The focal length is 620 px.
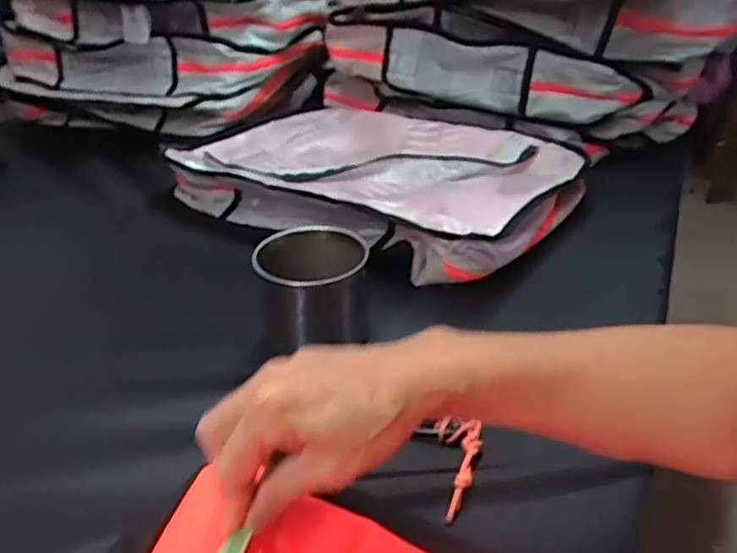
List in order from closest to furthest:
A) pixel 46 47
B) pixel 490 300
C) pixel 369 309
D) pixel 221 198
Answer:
pixel 369 309 → pixel 490 300 → pixel 221 198 → pixel 46 47

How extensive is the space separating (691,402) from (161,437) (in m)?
0.366

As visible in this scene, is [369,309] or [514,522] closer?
[514,522]

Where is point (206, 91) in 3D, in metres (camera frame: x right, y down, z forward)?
(-0.263, -0.300, 1.010)

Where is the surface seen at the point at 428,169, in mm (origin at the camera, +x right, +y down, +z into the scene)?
(81, -144, 839)

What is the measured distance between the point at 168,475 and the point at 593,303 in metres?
0.468

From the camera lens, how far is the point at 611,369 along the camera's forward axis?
32.9cm

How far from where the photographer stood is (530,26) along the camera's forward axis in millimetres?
960

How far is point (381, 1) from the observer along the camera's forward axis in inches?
39.24

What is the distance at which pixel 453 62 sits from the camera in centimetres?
103.1

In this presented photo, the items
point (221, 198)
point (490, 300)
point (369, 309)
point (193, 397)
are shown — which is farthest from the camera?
point (221, 198)

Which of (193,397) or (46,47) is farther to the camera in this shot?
(46,47)

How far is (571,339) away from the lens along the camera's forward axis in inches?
13.48

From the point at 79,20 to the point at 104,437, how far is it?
2.790 ft

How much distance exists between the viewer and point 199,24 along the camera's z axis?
100.9 cm

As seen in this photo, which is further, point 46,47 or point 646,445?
point 46,47

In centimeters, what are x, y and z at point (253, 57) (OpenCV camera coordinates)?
(-18.9, -36.0, 102.1)

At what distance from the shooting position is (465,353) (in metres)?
0.330

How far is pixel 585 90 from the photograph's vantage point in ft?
3.051

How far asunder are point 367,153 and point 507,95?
237 mm

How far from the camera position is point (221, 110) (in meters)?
0.987

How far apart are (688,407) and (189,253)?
0.621 m

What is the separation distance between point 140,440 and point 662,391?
14.47 inches
